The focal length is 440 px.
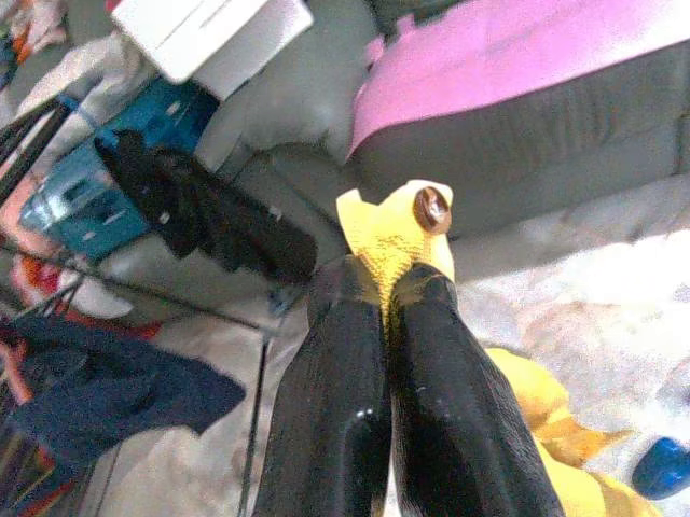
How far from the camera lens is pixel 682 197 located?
2.824 ft

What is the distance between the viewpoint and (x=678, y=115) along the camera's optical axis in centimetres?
70.9

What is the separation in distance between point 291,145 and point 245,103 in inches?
7.04

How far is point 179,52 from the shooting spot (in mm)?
950

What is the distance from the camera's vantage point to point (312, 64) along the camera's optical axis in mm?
928

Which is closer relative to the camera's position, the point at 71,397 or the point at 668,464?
the point at 71,397

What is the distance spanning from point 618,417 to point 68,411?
0.80m

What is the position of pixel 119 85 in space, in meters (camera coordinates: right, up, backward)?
(-0.551, 0.423, -1.040)

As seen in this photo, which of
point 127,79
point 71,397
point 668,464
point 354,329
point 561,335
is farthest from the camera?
point 127,79

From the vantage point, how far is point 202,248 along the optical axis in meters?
0.82

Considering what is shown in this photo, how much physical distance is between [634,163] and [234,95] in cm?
87.7

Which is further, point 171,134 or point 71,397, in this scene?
point 171,134

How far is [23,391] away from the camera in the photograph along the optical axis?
421 millimetres

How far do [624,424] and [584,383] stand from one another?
8.8cm

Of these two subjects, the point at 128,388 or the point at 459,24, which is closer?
the point at 128,388

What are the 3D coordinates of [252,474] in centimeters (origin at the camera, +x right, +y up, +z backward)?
(-22.9, -52.0, -105.0)

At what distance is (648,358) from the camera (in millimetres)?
752

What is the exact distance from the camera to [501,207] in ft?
3.06

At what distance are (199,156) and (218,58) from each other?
235 millimetres

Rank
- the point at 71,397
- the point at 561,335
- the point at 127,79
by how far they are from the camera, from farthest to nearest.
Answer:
the point at 127,79 > the point at 561,335 > the point at 71,397

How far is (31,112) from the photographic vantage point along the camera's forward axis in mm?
750

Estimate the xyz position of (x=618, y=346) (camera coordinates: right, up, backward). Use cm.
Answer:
(49.5, -15.7, -78.7)

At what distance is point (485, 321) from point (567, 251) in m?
0.23
